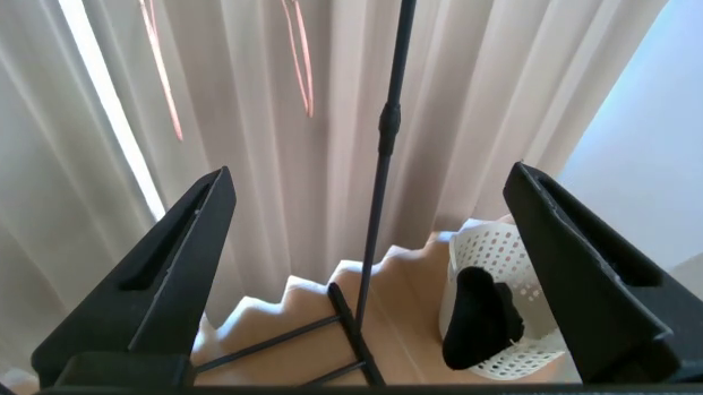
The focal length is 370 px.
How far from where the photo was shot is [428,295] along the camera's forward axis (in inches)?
53.29

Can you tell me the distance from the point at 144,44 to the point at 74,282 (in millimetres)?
571

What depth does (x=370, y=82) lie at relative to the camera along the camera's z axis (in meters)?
0.880

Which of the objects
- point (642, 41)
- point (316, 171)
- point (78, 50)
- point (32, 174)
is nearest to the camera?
point (78, 50)

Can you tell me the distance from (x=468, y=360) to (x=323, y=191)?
0.552m

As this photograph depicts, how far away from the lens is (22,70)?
556mm

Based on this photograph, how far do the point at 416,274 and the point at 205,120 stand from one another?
3.184 feet

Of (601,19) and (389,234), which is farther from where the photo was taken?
(389,234)

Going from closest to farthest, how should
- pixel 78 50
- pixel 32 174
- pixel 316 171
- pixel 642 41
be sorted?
pixel 78 50
pixel 32 174
pixel 316 171
pixel 642 41

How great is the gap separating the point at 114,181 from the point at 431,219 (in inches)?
38.25

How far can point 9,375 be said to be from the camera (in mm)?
992

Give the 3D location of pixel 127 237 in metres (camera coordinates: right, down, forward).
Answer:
(-0.511, 0.090, 0.834)

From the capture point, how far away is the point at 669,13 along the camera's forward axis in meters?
1.061

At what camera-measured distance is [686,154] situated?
1107 mm

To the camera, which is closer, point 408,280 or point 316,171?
point 316,171

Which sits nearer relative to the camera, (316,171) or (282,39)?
(282,39)

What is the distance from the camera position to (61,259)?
77.2 cm

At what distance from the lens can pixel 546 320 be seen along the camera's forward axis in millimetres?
1218

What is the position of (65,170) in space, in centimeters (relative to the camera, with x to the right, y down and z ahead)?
(-55.3, -5.2, 70.1)

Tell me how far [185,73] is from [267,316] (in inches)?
33.75

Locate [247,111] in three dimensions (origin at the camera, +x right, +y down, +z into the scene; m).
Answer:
(-0.206, -0.171, 0.731)

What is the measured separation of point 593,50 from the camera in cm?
109.7

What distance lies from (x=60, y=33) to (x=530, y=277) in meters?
1.349
